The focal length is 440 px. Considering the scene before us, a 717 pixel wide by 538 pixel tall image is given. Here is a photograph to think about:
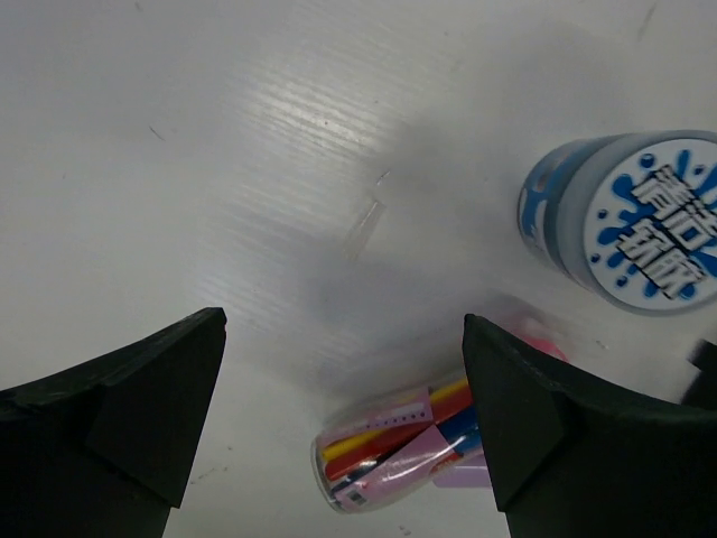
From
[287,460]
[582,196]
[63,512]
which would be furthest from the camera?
[287,460]

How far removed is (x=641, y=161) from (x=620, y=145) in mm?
10

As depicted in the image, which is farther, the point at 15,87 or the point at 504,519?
the point at 15,87

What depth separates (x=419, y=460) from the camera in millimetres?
206

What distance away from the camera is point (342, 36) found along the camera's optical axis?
20.4 cm

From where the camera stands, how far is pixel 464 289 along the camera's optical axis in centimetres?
22.8

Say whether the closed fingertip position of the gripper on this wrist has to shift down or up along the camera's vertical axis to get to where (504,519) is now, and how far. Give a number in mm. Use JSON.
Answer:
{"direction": "down", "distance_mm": 43}

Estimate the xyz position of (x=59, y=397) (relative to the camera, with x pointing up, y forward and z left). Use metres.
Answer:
(-0.021, 0.074, 0.050)

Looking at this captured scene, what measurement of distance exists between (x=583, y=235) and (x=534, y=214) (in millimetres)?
43

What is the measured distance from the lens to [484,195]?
0.709 ft

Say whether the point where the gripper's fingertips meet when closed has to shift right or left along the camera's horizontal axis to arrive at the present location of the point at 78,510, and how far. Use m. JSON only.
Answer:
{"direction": "left", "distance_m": 0.043}

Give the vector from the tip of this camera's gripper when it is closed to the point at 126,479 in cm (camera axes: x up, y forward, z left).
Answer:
(-2.6, -6.0, 4.2)

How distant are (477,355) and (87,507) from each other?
9.9 centimetres

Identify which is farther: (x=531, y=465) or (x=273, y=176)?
(x=273, y=176)

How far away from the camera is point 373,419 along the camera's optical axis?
0.22 metres

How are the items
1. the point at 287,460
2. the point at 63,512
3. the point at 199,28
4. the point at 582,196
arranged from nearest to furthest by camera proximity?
the point at 63,512, the point at 582,196, the point at 199,28, the point at 287,460

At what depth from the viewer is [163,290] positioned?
24.1 centimetres

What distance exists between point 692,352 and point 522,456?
0.19m

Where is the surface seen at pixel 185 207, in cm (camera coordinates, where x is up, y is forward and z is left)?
(3.4, 22.9, 9.0)

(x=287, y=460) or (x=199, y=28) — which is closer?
(x=199, y=28)

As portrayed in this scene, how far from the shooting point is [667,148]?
14.1 cm

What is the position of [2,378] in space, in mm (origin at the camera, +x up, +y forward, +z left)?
(-63, 262, 215)

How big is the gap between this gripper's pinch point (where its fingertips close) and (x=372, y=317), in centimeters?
8.7

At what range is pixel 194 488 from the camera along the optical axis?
27.1 centimetres

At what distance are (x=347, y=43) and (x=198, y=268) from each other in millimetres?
136

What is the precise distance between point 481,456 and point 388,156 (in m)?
0.16

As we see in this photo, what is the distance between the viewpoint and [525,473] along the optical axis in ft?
0.30
